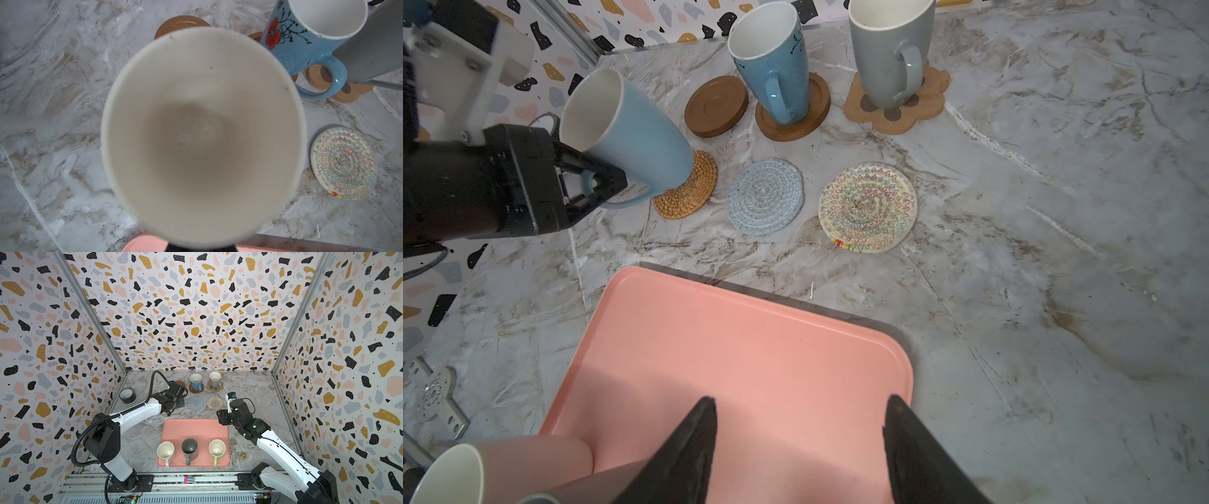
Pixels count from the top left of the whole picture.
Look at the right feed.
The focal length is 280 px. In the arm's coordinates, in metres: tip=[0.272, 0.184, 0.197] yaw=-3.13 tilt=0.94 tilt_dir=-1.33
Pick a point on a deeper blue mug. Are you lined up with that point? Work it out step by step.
Deeper blue mug: at (773, 61)
Spot straight below the gripper: (859, 398)
Gap right in the picture ≈ -0.047 m
Gap up in the picture ≈ 0.296 m
Picture right, in the arm's axes = (cos(yaw), sin(yaw)) = (cos(-3.13), sin(-3.13)) = (-1.000, -0.012)
Picture up, in the arm's axes = (-sin(yaw), cos(yaw)) = (0.012, -1.000)
Move = gap right × picture right + gap up × picture up = -0.047 × (-1.000, -0.012) + 0.296 × (0.012, -1.000) = (0.051, -0.295) m
Target = tip + move = (0.272, 0.184) + (0.051, -0.295) = (0.323, -0.111) m
Distance to move = √(0.051² + (-0.295)²) = 0.299 m
Lined up (within 0.02 m)? 0.299 ≥ 0.02, so no
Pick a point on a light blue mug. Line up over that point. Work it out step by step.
Light blue mug: at (630, 136)
Spot straight below the gripper: (859, 398)
Gap right in the picture ≈ -0.171 m
Gap up in the picture ≈ 0.204 m
Picture right, in the arm's axes = (cos(yaw), sin(yaw)) = (cos(-3.13), sin(-3.13)) = (-1.000, -0.012)
Picture up, in the arm's axes = (-sin(yaw), cos(yaw)) = (0.012, -1.000)
Move = gap right × picture right + gap up × picture up = -0.171 × (-1.000, -0.012) + 0.204 × (0.012, -1.000) = (0.173, -0.202) m
Target = tip + move = (0.272, 0.184) + (0.173, -0.202) = (0.445, -0.018) m
Distance to move = √(0.173² + (-0.202)²) = 0.266 m
Lined up to begin with (within 0.02 m)? 0.266 ≥ 0.02, so no
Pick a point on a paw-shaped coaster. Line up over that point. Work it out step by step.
Paw-shaped coaster: at (931, 95)
Spot straight below the gripper: (859, 398)
Gap right in the picture ≈ 0.116 m
Gap up in the picture ≈ 0.304 m
Picture right, in the arm's axes = (cos(yaw), sin(yaw)) = (cos(-3.13), sin(-3.13)) = (-1.000, -0.012)
Picture up, in the arm's axes = (-sin(yaw), cos(yaw)) = (0.012, -1.000)
Move = gap right × picture right + gap up × picture up = 0.116 × (-1.000, -0.012) + 0.304 × (0.012, -1.000) = (-0.112, -0.305) m
Target = tip + move = (0.272, 0.184) + (-0.112, -0.305) = (0.160, -0.121) m
Distance to move = √((-0.112)² + (-0.305)²) = 0.325 m
Lined up to begin with (within 0.02 m)? 0.325 ≥ 0.02, so no
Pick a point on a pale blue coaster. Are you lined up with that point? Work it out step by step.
Pale blue coaster: at (765, 197)
Spot straight below the gripper: (859, 398)
Gap right in the picture ≈ -0.096 m
Gap up in the picture ≈ 0.214 m
Picture right, in the arm's axes = (cos(yaw), sin(yaw)) = (cos(-3.13), sin(-3.13)) = (-1.000, -0.012)
Picture up, in the arm's axes = (-sin(yaw), cos(yaw)) = (0.012, -1.000)
Move = gap right × picture right + gap up × picture up = -0.096 × (-1.000, -0.012) + 0.214 × (0.012, -1.000) = (0.099, -0.213) m
Target = tip + move = (0.272, 0.184) + (0.099, -0.213) = (0.371, -0.029) m
Distance to move = √(0.099² + (-0.213)²) = 0.235 m
Lined up (within 0.02 m)? 0.235 ≥ 0.02, so no
